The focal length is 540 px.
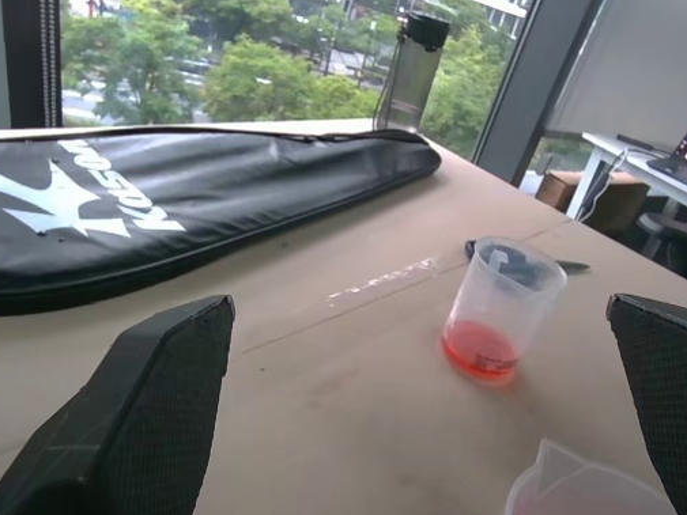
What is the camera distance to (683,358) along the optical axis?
76 millimetres

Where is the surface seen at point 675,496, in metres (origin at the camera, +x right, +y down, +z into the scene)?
(0.050, 0.036, 0.076)

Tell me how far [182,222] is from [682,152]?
145.6 cm

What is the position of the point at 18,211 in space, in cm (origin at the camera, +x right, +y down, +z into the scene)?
(-22.1, -3.1, 38.1)

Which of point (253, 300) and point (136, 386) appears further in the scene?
point (253, 300)

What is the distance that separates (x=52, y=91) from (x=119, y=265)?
0.627 m

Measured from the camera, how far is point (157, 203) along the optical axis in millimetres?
437

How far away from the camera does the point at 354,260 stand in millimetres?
496

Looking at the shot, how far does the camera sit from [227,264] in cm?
42.7

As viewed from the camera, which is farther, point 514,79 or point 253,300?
point 514,79

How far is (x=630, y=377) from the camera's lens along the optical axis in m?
0.093

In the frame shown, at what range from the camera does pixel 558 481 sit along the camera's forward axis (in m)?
0.217

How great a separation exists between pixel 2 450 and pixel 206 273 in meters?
0.185

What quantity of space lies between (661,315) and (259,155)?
1.728ft

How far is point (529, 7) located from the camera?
141.9cm

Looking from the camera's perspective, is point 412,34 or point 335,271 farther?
point 412,34

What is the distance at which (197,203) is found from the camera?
457 mm

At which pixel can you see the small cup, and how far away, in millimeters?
(498, 311), 380 millimeters
